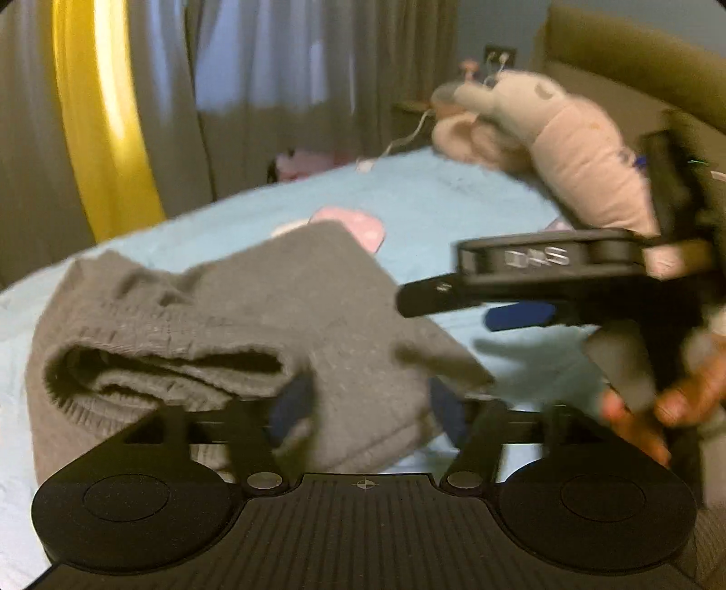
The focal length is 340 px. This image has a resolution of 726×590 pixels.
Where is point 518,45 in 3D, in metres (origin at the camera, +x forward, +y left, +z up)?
(1.054, -0.676, 1.136)

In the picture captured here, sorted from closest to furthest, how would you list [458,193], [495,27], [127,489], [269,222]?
1. [127,489]
2. [269,222]
3. [458,193]
4. [495,27]

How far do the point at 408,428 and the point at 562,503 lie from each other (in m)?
0.17

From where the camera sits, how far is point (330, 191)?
549 millimetres

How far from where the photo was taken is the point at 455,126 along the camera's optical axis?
657 mm

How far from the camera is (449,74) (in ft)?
4.50

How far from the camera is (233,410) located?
91mm

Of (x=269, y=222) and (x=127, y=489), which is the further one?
(x=269, y=222)

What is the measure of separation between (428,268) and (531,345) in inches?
5.79

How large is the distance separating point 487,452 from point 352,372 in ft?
0.57

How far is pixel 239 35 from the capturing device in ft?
2.71

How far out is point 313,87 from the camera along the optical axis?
112.8 centimetres

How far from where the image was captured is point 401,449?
203 mm

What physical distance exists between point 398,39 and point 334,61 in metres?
0.33

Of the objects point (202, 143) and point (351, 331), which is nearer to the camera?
point (351, 331)

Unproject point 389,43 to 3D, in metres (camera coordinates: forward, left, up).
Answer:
(1.129, -0.101, 1.101)

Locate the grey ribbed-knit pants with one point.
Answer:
(254, 318)

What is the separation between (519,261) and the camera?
0.12m
